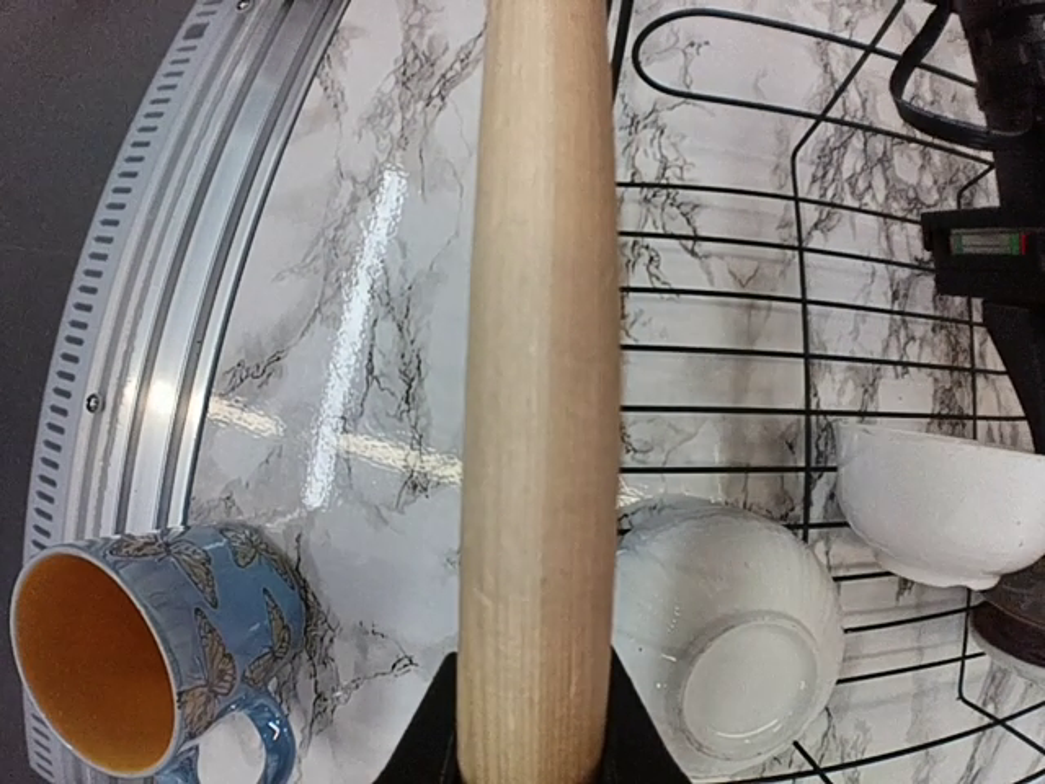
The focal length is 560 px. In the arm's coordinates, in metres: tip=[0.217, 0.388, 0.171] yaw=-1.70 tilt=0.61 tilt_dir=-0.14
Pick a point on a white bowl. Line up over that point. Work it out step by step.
White bowl: pixel (949, 510)
Spot straight below the gripper: (522, 669)
Offset right in the picture: about 0.142 m
Offset up in the picture: about 0.016 m
Picture right, in the arm's axes = (cos(yaw), sin(yaw)) = (cos(-1.70), sin(-1.70)) = (-0.129, -0.992)
Picture up, in the arm's axes = (-sin(yaw), cos(yaw)) = (0.992, -0.129)
Move = offset right * picture right + offset up * picture up = 0.142 * (-0.129, -0.992) + 0.016 * (0.992, -0.129) = (-0.002, -0.143) m
Target = tip + move = (0.217, 0.388) + (-0.002, -0.143) = (0.215, 0.245) m
Length of the move = sqrt((-0.002)^2 + (-0.143)^2) = 0.143 m
Lined up already (within 0.02 m)? 0.143 >= 0.02, so no
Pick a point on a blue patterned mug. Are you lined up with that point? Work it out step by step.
Blue patterned mug: pixel (175, 629)
Spot straight below the gripper: (522, 669)
Offset right in the picture: about -0.110 m
Offset up in the picture: about -0.017 m (measured parallel to the ground, though from here the point appears above the landing spot)
Picture right, in the arm's axes = (cos(yaw), sin(yaw)) = (cos(-1.70), sin(-1.70)) = (-0.129, -0.992)
Picture up, in the arm's axes = (-sin(yaw), cos(yaw)) = (0.992, -0.129)
Move = offset right * picture right + offset up * picture up = -0.110 * (-0.129, -0.992) + (-0.017) * (0.992, -0.129) = (-0.003, 0.111) m
Target = tip + move = (0.217, 0.388) + (-0.003, 0.111) = (0.214, 0.499) m
Length of the move = sqrt((-0.003)^2 + 0.111^2) = 0.111 m
Lined up (within 0.02 m)? 0.111 >= 0.02, so no
